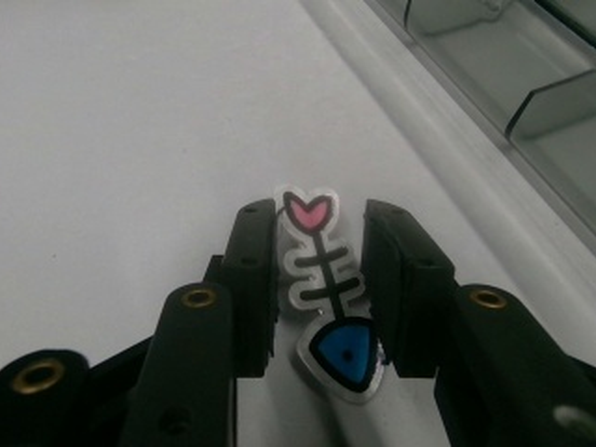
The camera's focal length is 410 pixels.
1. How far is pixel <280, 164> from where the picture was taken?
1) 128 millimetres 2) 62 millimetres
1
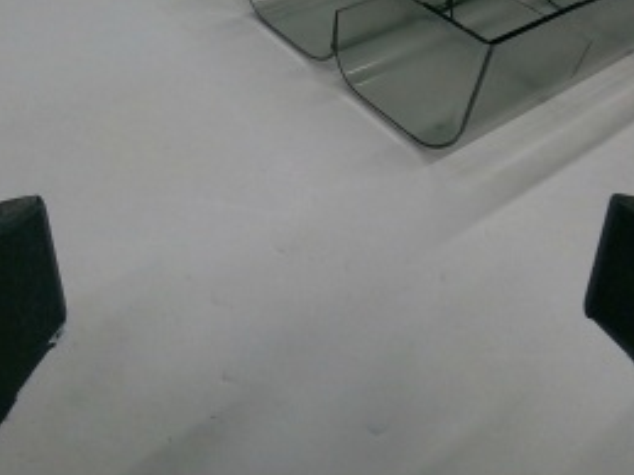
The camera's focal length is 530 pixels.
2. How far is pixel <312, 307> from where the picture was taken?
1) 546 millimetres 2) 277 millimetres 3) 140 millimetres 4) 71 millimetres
3
